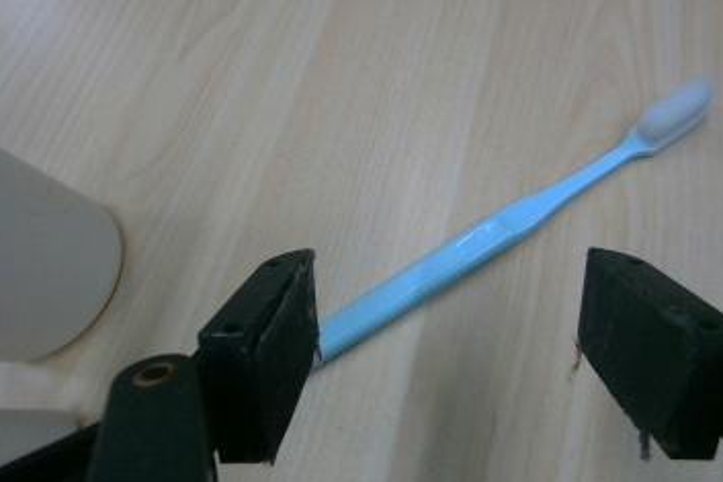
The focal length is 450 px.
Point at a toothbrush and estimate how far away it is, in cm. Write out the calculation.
Pixel: (672, 115)
Edge pixels: (502, 209), (521, 238)
Size in the image = √((521 − 502)² + (238 − 209)²) = 35 px
True size ≈ 1.2 cm
Depth = focal length × true size / size in the image = 450 × 1.2 / 35 = 15.4 cm
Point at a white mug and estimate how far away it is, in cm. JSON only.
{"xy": [52, 247], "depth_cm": 15.0}
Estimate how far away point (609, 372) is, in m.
0.09
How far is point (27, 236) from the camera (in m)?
0.14
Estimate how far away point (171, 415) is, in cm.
5.6
